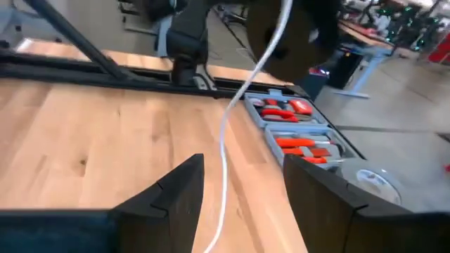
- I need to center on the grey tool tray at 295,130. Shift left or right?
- The answer is right.
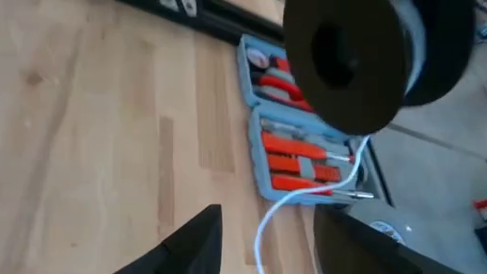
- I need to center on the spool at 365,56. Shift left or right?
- The answer is right.
